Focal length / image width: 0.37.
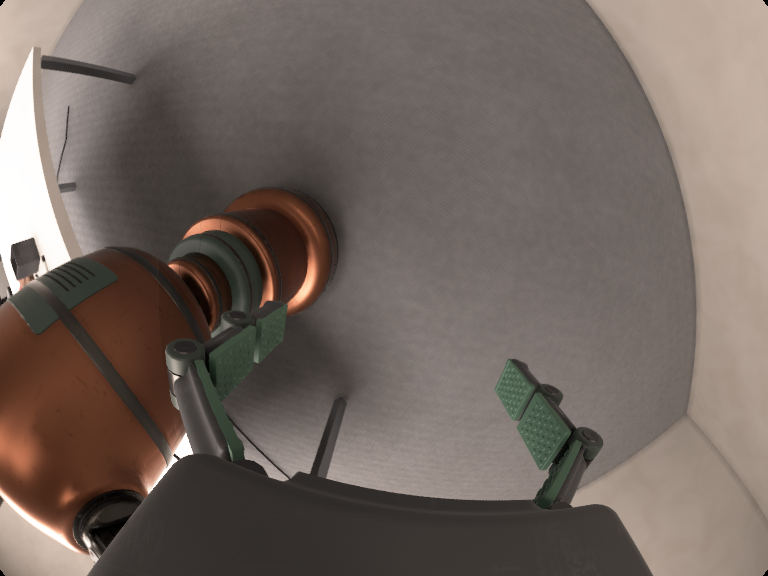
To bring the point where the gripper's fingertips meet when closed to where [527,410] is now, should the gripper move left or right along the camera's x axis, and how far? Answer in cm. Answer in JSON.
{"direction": "right", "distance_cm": 6.7}

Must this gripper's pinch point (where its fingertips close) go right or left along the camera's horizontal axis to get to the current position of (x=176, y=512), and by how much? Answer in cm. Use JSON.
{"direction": "left", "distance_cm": 3.6}

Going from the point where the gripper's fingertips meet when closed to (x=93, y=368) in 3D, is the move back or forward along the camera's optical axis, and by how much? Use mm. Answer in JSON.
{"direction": "forward", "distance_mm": 37}

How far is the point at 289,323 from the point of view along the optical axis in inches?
50.79

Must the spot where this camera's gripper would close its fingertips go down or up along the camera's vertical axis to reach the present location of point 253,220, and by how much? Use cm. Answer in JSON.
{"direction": "up", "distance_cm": 22.8}

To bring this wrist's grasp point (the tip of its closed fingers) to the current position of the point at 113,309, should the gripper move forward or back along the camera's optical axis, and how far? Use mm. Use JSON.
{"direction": "forward", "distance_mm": 96}

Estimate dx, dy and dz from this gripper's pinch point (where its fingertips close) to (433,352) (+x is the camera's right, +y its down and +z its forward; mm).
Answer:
(219, 258, 1114)

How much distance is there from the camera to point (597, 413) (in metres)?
1.363

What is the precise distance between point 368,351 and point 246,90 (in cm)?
132.4

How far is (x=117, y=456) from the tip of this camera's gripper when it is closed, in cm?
37.3

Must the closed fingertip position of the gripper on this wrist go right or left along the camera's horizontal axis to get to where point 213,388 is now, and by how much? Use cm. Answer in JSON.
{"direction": "left", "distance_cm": 6.0}

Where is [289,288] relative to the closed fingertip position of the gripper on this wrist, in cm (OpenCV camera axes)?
(-29.3, -3.7, 66.9)

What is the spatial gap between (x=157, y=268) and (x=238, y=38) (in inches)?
49.80

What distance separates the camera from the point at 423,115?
0.957 m

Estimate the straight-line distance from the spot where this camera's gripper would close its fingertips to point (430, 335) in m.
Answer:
1.118

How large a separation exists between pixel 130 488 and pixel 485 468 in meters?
1.926

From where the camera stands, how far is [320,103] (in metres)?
0.964

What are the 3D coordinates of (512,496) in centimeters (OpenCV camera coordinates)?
(101.0, 163.8, 167.8)

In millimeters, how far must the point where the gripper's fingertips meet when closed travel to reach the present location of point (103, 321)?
375

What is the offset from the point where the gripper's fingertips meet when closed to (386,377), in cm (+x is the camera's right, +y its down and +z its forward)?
(0.4, 39.6, 117.9)
